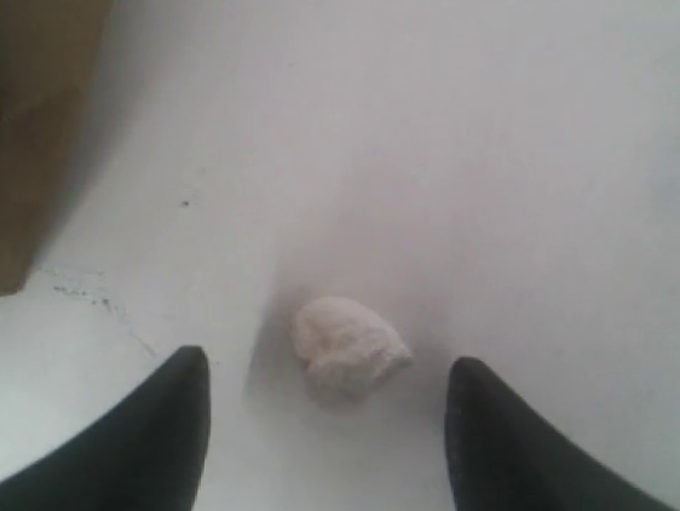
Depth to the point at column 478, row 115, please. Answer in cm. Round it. 13 centimetres
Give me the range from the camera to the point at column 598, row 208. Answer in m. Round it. 0.13 metres
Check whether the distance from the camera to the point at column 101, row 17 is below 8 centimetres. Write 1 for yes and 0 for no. 0
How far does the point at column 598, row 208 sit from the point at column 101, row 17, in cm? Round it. 12 centimetres
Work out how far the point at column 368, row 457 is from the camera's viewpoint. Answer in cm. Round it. 14 centimetres
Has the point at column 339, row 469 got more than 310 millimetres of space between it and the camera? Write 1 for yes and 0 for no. 0
